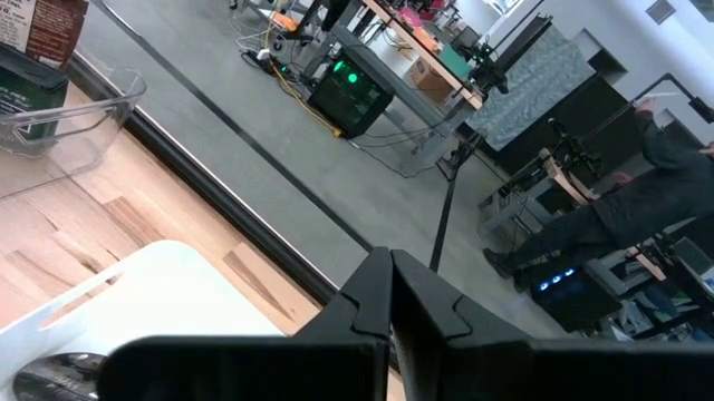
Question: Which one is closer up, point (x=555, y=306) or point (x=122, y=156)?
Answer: Comparing point (x=555, y=306) and point (x=122, y=156), the smaller distance from the camera belongs to point (x=122, y=156).

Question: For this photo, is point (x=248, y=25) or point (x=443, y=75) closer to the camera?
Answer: Comparing point (x=248, y=25) with point (x=443, y=75), the nearer to the camera is point (x=443, y=75).

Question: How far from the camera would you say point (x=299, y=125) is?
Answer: Measured from the camera, point (x=299, y=125) is 2.66 meters away.

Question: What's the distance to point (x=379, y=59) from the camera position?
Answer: The estimated depth of point (x=379, y=59) from the camera is 2.90 meters.

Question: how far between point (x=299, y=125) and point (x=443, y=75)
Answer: A straight line from point (x=299, y=125) to point (x=443, y=75) would be 1.17 meters long.

